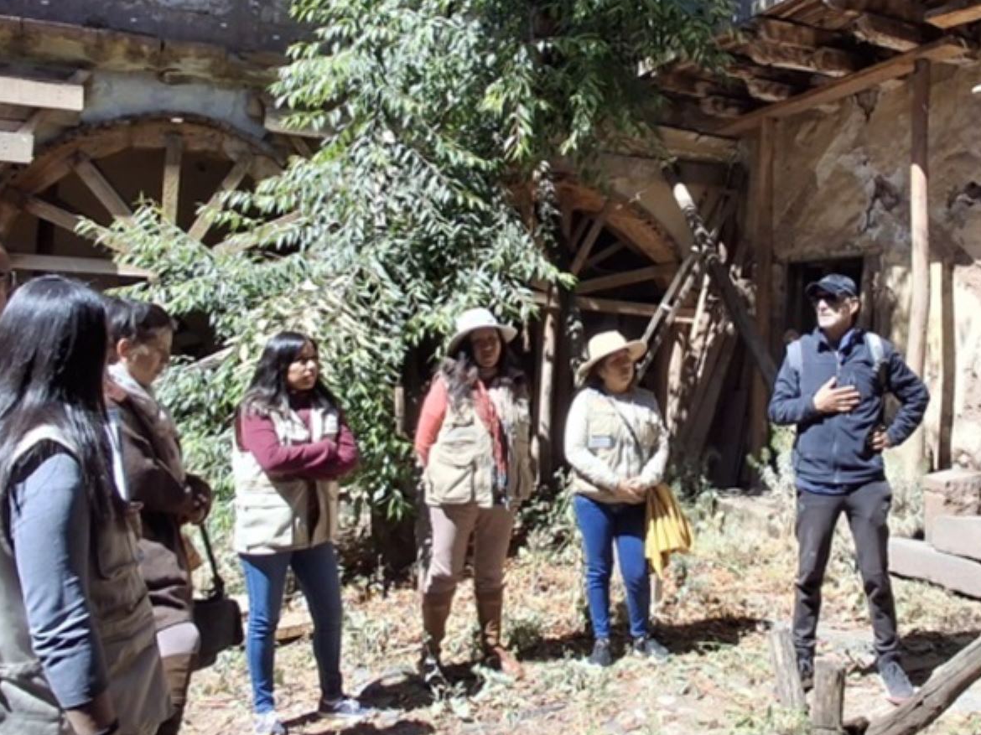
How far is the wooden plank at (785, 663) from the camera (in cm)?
421.5
